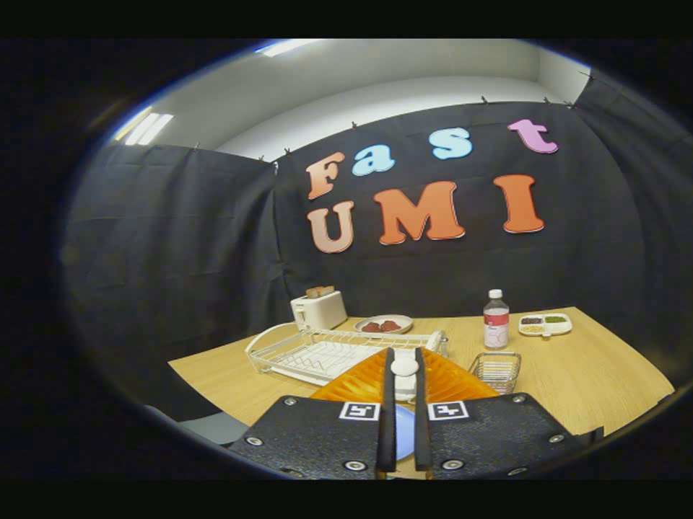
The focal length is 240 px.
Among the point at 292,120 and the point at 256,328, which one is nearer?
the point at 256,328

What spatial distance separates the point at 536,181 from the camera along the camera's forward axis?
0.577 meters

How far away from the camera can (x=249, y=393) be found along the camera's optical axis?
410 mm

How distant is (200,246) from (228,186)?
1.224 feet

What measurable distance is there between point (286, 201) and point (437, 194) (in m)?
0.763

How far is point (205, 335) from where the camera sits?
0.915m

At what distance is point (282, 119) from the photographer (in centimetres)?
139.6

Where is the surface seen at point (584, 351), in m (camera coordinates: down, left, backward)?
(0.238, -0.512, -0.279)

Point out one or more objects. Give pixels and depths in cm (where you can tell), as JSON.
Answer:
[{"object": "wire basket", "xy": [497, 369]}, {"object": "orange plate", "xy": [452, 382], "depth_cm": 8.6}, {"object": "wooden table", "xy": [600, 382]}, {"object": "bottle", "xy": [496, 320], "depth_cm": 43.0}, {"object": "toaster", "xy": [319, 310], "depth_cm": 77.2}, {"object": "divided tray", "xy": [545, 324], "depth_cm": 45.6}]

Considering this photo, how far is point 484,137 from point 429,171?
0.901 ft

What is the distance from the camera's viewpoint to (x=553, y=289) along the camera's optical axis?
22.36 inches

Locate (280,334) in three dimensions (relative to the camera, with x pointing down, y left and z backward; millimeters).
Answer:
(318, 264, -841)

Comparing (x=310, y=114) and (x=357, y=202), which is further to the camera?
(x=310, y=114)

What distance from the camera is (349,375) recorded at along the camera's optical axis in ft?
0.344

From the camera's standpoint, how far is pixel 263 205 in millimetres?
1217

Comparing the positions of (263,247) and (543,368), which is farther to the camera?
(263,247)

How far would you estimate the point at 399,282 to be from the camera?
34.40 inches

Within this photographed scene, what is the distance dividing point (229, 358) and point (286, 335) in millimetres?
252
